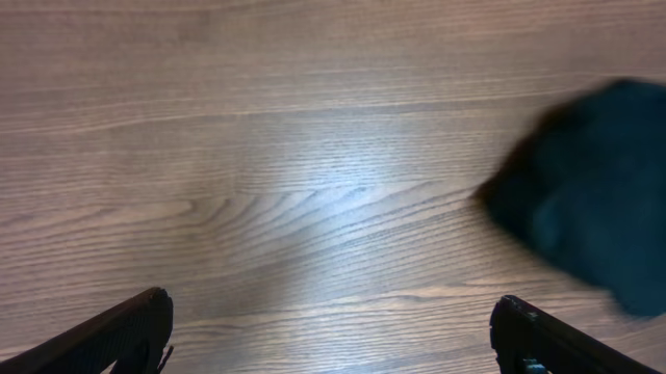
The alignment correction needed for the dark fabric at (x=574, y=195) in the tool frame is 0.25 meters to the right and 0.09 meters down.
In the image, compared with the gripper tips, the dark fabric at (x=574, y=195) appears higher.
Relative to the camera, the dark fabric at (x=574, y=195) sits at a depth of 0.35 meters.
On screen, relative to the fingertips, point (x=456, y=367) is lower.
